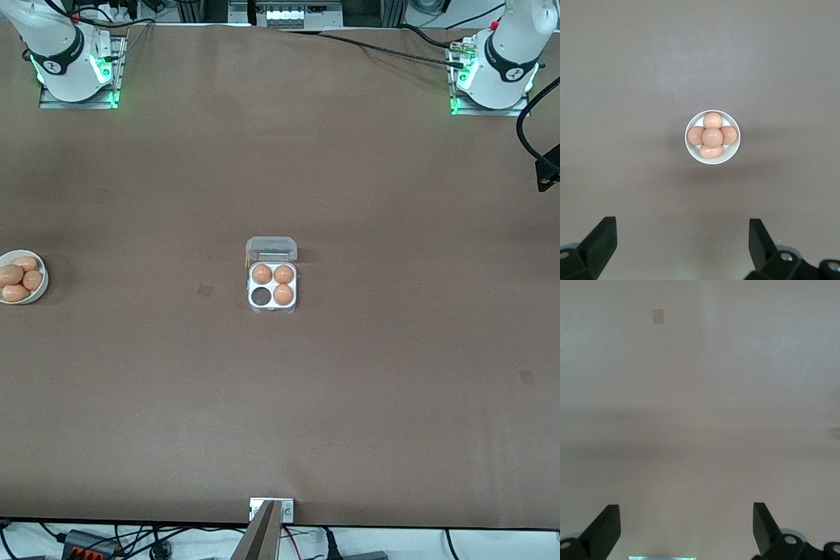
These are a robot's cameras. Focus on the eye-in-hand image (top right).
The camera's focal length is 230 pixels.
Distance between end-effector fingertips and the eggs seen at (712,136)?
About 0.322 metres.
What about the bowl seen at (691,150), within 0.15 metres of the jaw tips? Yes or no?
No.
